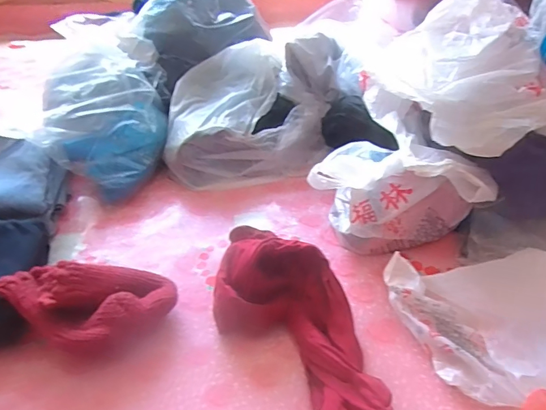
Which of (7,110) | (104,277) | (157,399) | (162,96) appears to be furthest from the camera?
(7,110)

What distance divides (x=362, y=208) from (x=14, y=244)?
566mm

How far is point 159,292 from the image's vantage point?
64.9 cm

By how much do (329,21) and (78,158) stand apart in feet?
2.202

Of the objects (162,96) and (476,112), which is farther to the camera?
(162,96)

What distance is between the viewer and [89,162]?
86.7cm

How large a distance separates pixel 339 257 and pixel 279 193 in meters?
0.222

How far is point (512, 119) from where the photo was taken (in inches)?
24.53

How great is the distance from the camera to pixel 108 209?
89.2 cm

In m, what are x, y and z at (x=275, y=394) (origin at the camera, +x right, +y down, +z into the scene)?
(0.004, 0.257, 0.585)

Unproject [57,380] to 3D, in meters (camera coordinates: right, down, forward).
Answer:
(-0.292, 0.238, 0.603)

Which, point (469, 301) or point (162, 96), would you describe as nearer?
point (469, 301)

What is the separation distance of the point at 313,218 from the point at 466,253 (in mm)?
289

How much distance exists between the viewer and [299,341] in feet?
1.991

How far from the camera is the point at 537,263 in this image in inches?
25.07

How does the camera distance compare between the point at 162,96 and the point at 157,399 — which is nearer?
the point at 157,399

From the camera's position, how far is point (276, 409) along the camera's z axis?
0.568 m

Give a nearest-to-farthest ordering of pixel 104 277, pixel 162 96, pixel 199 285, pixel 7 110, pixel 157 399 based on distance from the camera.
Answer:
1. pixel 157 399
2. pixel 104 277
3. pixel 199 285
4. pixel 162 96
5. pixel 7 110

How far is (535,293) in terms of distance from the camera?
60.3cm

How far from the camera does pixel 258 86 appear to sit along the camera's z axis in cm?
97.6

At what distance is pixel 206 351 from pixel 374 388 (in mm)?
249

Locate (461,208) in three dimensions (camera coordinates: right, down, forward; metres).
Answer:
(0.358, 0.006, 0.792)

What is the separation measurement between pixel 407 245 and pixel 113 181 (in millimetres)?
582
